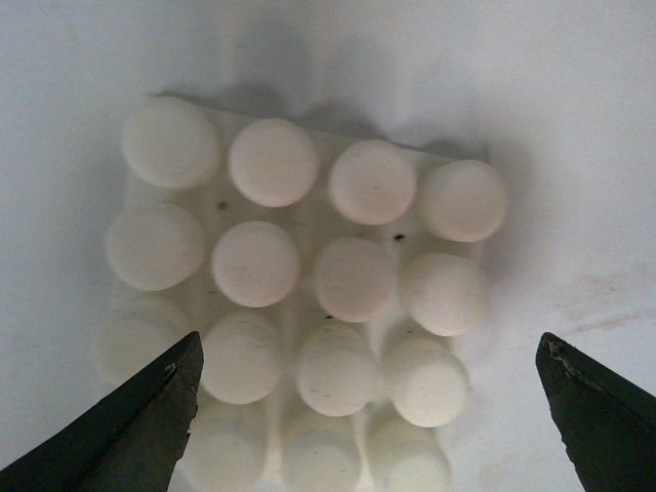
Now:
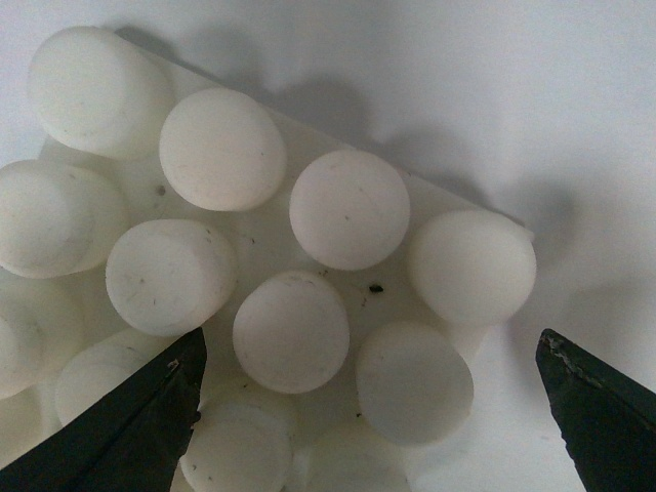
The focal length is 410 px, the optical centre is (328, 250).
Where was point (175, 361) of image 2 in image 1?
on the gripper
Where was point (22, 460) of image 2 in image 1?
on the gripper
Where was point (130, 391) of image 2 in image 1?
on the gripper
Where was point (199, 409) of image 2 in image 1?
on the gripper
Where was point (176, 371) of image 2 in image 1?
on the gripper
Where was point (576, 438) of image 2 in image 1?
on the gripper
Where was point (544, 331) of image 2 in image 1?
on the gripper
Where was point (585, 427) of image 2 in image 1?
on the gripper
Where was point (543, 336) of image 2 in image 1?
on the gripper
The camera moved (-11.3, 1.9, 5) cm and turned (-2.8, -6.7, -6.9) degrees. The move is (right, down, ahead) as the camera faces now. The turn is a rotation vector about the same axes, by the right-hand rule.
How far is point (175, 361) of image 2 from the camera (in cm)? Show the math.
In image 1: it moves with the camera, so can't triangulate
Estimated depth ≈ 8.5 cm
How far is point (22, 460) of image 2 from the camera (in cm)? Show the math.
In image 1: it moves with the camera, so can't triangulate
Estimated depth ≈ 6.0 cm
